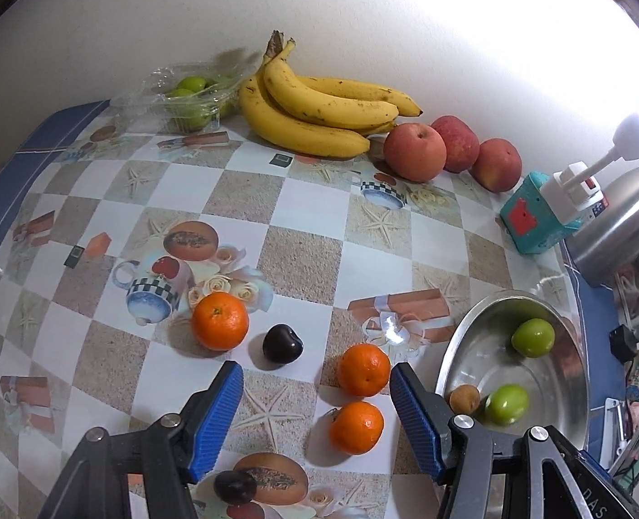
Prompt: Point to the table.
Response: (318, 254)

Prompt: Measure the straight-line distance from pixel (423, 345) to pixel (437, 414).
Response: 5.8 inches

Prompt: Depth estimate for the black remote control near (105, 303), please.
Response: no black remote control visible

